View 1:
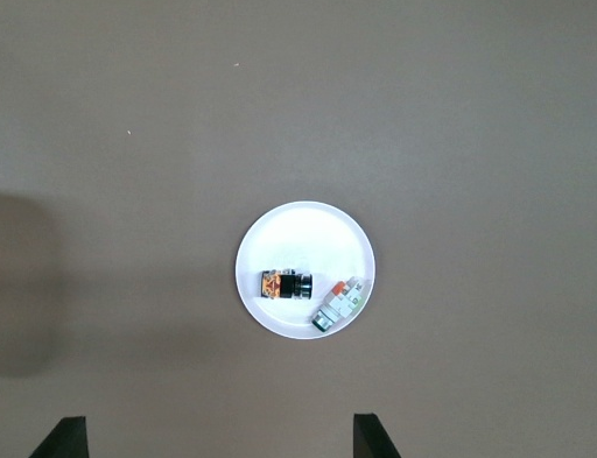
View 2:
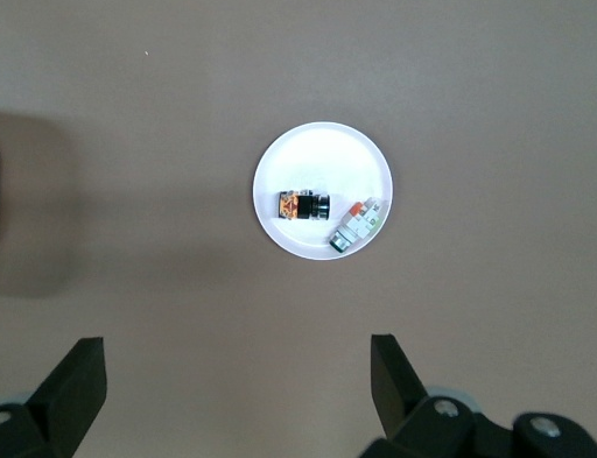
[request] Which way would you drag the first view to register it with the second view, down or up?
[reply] up
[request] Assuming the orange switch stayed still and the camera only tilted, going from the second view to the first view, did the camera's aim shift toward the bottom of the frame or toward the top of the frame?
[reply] toward the top of the frame
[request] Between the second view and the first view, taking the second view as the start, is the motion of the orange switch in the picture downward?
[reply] yes
